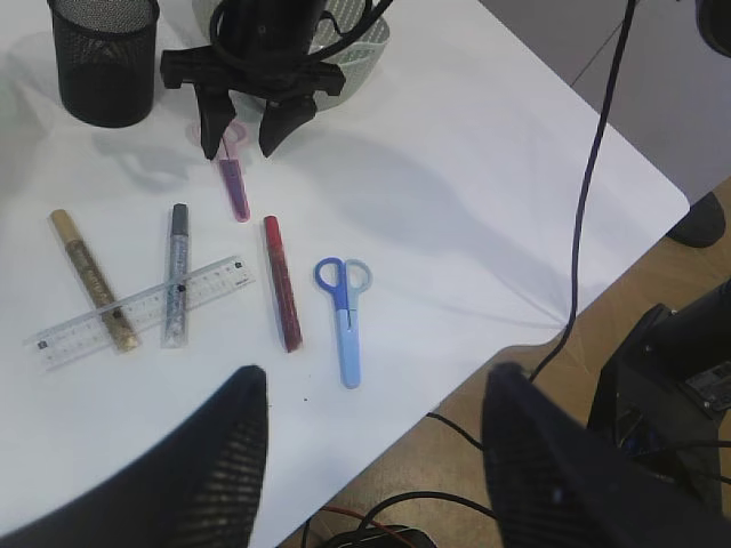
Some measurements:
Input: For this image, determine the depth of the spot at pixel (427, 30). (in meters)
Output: 0.781 m.
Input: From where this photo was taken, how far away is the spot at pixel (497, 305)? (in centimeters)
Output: 55.6 cm.
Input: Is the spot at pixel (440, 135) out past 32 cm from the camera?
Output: Yes.
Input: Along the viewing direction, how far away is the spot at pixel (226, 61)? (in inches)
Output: 15.9 in.
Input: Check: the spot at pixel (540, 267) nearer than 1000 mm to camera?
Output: Yes.
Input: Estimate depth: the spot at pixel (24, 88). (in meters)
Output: 0.500 m.
